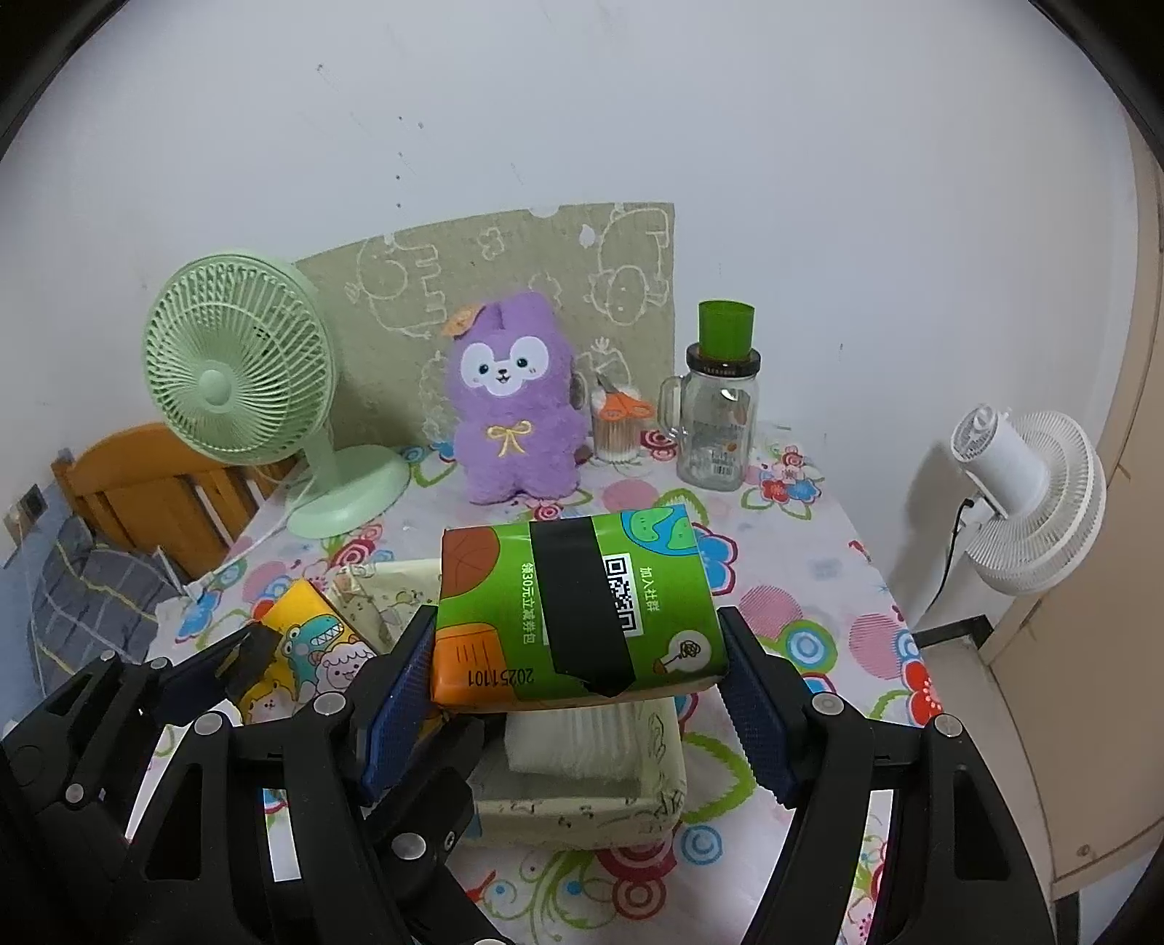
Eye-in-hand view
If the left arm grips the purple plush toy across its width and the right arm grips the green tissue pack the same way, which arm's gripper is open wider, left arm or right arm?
Left arm.
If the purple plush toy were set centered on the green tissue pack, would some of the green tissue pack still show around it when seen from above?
No.
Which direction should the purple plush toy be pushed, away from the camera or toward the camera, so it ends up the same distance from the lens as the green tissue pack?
Toward the camera.
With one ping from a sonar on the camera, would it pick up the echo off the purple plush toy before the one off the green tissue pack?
No.
